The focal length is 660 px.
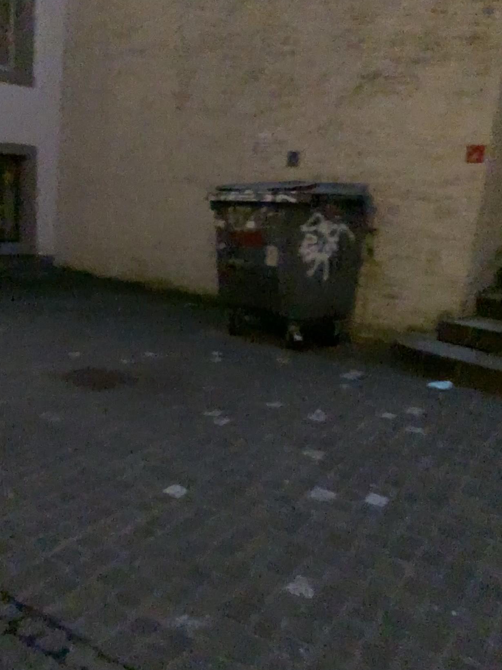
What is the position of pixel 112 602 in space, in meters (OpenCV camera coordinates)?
(-0.46, 0.89, 2.18)

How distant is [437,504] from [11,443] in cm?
210

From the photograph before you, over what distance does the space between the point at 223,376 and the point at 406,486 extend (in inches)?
70.4

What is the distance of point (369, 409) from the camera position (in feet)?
12.9

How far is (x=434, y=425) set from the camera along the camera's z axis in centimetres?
370

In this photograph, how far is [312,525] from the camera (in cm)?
266

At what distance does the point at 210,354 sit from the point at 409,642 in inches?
124

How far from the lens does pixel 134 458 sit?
3.22 meters

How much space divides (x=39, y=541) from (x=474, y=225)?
3690 mm

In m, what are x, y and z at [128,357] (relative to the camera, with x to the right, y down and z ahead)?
(-0.91, 0.17, 4.86)

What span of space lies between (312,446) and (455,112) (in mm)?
2859

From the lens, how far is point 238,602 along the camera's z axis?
7.22 ft

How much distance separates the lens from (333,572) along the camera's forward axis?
2.36 meters

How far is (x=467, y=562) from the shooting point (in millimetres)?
2441

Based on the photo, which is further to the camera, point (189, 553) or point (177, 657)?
point (189, 553)

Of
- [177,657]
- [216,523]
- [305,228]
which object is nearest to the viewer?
[177,657]

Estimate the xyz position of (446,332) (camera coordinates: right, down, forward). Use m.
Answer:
(1.41, -0.02, 4.77)

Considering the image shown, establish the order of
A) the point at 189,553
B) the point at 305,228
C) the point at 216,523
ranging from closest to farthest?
1. the point at 189,553
2. the point at 216,523
3. the point at 305,228

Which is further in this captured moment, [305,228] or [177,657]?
[305,228]

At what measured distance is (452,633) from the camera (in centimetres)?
207

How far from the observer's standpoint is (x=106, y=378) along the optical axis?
4.34 m

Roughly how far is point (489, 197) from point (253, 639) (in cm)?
386
